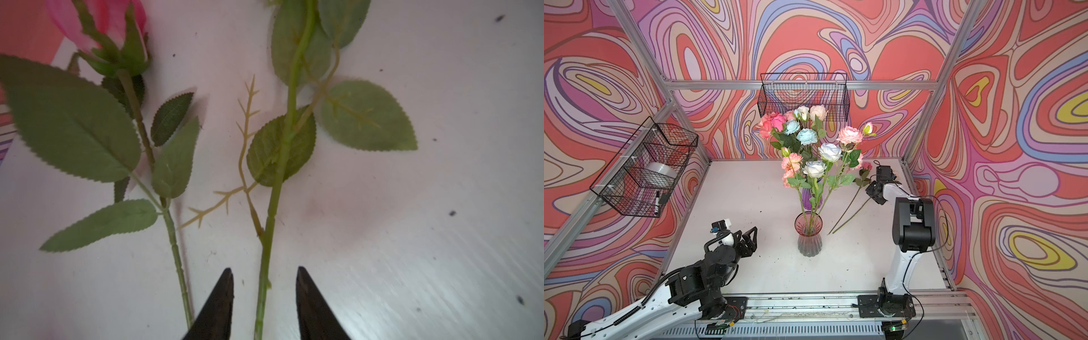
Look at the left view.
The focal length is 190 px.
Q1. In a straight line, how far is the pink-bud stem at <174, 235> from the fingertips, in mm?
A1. 83 mm

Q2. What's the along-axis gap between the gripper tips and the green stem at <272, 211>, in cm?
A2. 3.5 cm

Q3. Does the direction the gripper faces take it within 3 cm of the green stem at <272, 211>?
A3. yes

